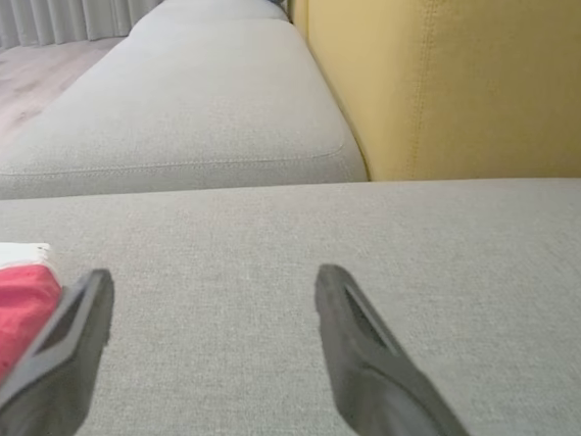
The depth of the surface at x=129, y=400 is 26.1 cm.
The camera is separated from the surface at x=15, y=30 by 351.8 cm.
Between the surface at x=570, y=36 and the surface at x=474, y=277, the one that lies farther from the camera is the surface at x=570, y=36.
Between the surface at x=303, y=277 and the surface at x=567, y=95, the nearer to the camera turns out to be the surface at x=303, y=277.
